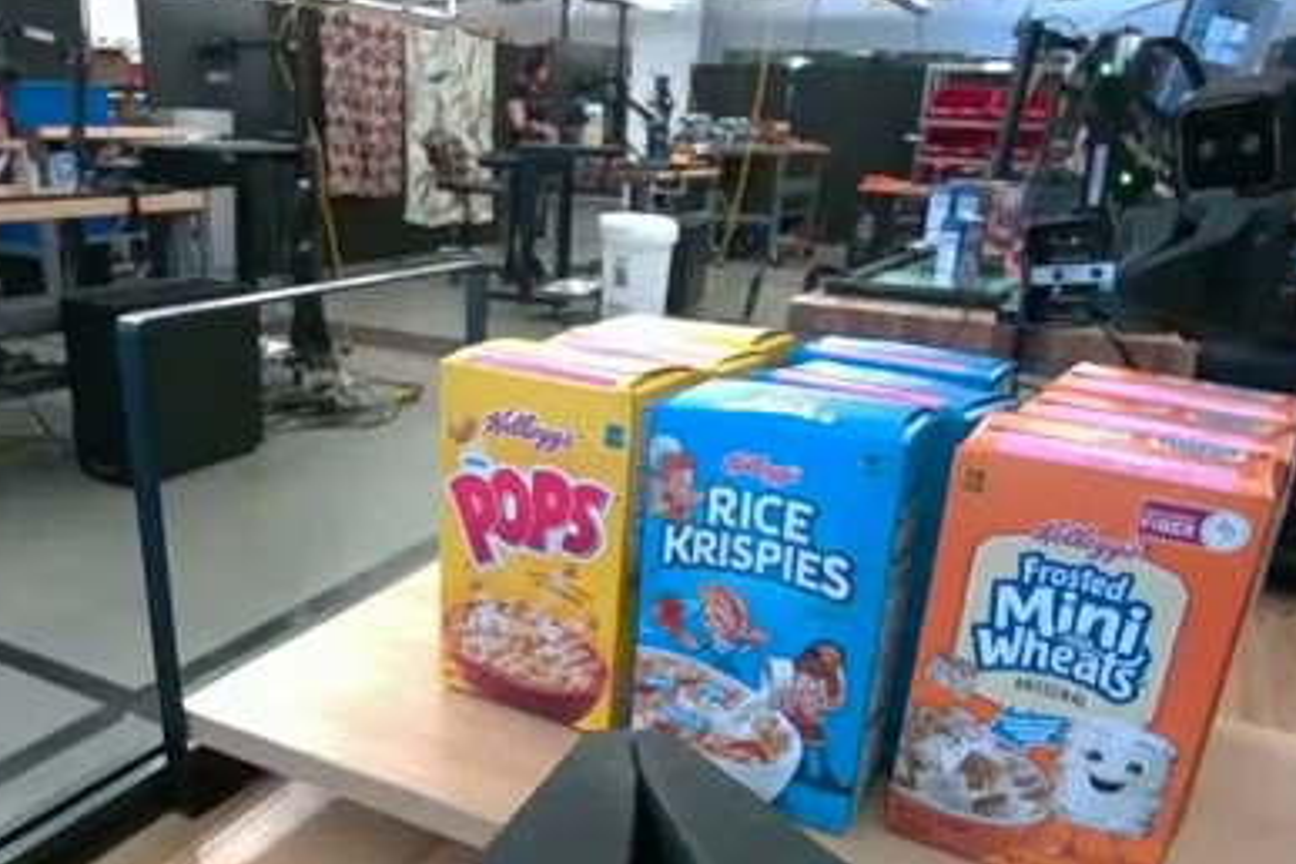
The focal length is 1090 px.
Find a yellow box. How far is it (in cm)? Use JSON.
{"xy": [547, 403], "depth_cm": 33.6}
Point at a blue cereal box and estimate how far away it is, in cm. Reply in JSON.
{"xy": [785, 470], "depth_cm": 29.1}
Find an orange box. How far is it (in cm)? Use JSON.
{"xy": [1106, 540], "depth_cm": 26.3}
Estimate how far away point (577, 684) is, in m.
0.37
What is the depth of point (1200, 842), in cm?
32.7
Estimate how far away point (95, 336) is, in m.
3.30
